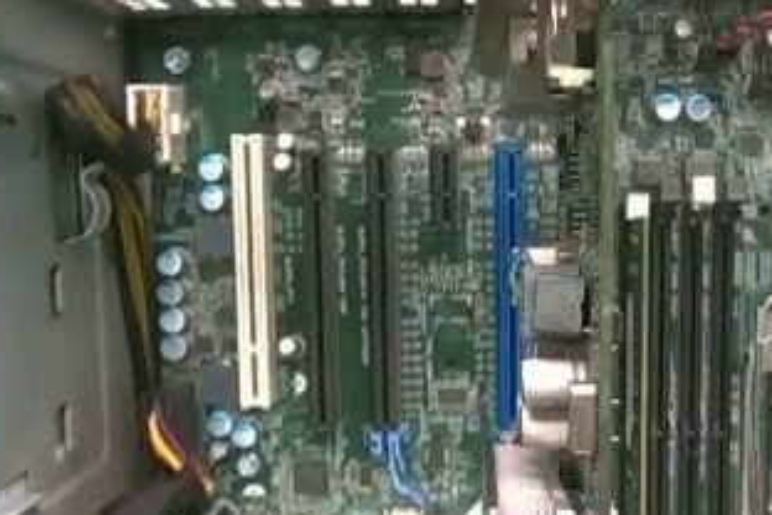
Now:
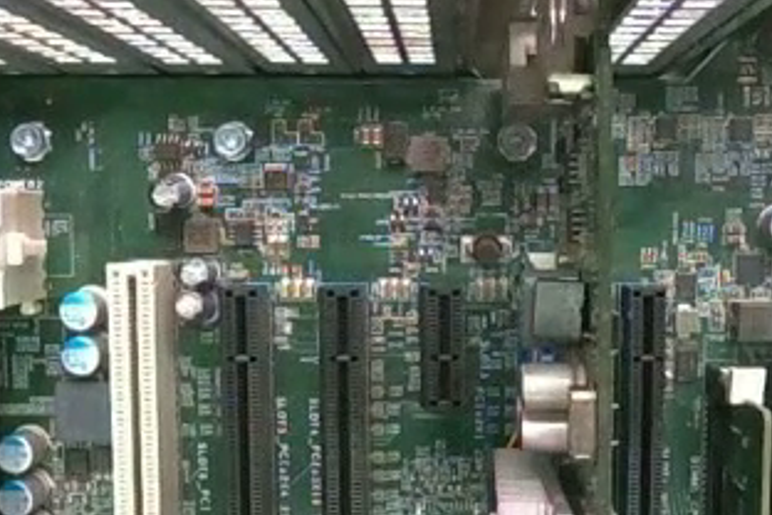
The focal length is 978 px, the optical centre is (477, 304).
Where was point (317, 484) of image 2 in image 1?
[364, 283]
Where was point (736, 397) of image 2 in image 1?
[631, 214]
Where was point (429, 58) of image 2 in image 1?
[433, 0]
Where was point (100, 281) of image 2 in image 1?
[224, 148]
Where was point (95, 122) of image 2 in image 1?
[217, 47]
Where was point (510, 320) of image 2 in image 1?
[490, 174]
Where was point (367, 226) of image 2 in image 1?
[394, 113]
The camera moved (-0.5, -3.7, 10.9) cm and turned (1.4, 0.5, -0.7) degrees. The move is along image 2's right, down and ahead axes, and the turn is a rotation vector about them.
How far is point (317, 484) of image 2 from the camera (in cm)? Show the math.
Match in image 1: (364, 283)
Lens distortion: small
Corrected for the turn = (364, 283) rotated by (-1.4, -0.5, 0.7) degrees = (355, 305)
Parallax in y = 305 − 484 = -179 px
Pixels from centre = 305 − 304 = 1 px
Depth = (focal length × move down − pixels from centre × move ahead) / parallax = (978 × (-3.7) − 1 × 10.9) / (-179) = (-3618.6 − 10.9) / (-179) = -3629.5 / (-179) = 20.3 cm
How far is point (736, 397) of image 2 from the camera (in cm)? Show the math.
Match in image 1: (631, 214)
Lens distortion: small
Corrected for the turn = (631, 214) rotated by (-1.4, -0.5, 0.7) degrees = (623, 240)
Parallax in y = 240 − 397 = -157 px
Pixels from centre = 240 − 304 = -64 px
Depth = (focal length × move down − pixels from centre × move ahead) / parallax = (978 × (-3.7) − (-64) × 10.9) / (-157) = (-3618.6 − (-697.6)) / (-157) = -2921 / (-157) = 18.6 cm
